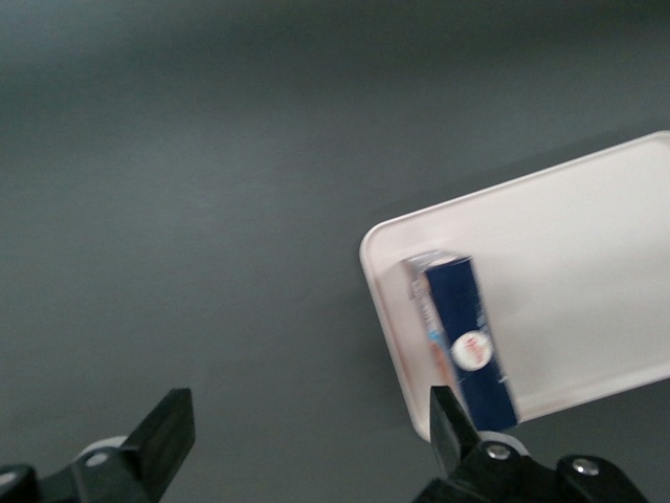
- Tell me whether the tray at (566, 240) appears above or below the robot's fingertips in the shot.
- In the shot, the tray at (566, 240) is above the robot's fingertips.
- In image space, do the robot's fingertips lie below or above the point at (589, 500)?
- The robot's fingertips appear above the point at (589, 500) in the shot.
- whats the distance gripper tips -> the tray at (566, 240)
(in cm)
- I estimate 39.3 centimetres.
